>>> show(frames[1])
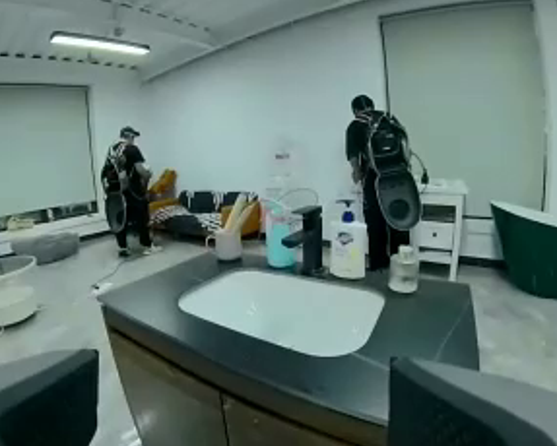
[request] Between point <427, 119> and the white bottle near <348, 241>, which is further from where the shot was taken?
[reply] I think point <427, 119>.
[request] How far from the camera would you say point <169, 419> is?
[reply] Approximately 2.0 ft.
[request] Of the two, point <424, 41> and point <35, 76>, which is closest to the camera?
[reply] Point <424, 41>, it seems.
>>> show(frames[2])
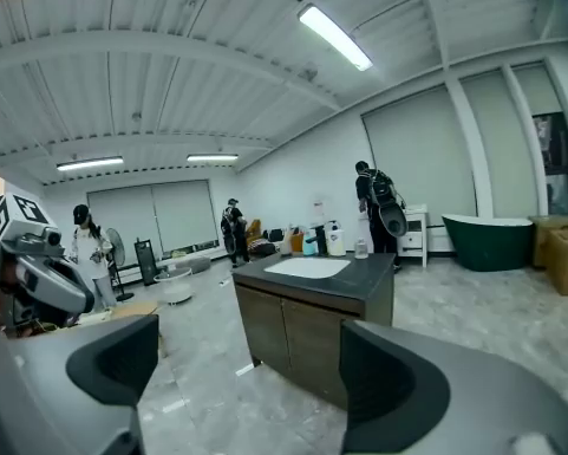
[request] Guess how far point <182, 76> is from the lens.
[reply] Roughly 5.0 ft from the viewpoint.
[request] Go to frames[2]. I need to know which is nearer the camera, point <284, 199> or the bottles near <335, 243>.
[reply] The bottles near <335, 243> is closer.
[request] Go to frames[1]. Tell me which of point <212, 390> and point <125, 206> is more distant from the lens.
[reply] Looks like point <125, 206>.
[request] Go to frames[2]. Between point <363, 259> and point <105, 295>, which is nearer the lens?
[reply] Point <363, 259> is closer.
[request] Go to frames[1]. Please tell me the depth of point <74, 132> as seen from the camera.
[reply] Estimated at 13.1 ft.
